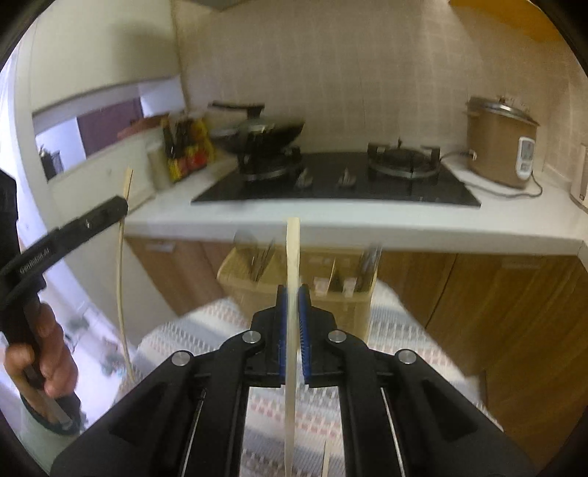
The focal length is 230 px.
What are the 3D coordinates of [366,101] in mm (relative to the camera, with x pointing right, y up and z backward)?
(284, 534, -732)

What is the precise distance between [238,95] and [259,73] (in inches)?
5.54

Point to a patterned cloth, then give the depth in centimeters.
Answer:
(184, 338), 36.5 centimeters

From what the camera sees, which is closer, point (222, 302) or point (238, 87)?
point (222, 302)

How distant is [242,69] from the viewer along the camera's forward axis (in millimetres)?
759

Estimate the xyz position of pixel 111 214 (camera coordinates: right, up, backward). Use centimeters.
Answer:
(-13.9, 1.8, -13.2)

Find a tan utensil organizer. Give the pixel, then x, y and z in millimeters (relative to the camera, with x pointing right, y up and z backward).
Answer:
(257, 290), at (-40, -58, -250)

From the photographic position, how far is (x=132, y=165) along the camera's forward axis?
0.682 m

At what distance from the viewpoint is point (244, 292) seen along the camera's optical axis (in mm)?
268

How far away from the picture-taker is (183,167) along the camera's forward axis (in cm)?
82.2

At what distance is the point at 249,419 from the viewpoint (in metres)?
0.235

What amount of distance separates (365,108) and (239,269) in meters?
0.797

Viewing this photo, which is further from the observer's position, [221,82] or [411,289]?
[221,82]

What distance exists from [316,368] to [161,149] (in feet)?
2.827

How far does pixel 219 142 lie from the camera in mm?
586

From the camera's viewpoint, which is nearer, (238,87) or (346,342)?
(346,342)

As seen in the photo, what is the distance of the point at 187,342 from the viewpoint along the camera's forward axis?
357 millimetres

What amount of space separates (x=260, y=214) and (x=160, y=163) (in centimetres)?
52.3

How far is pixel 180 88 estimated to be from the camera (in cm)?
83.1
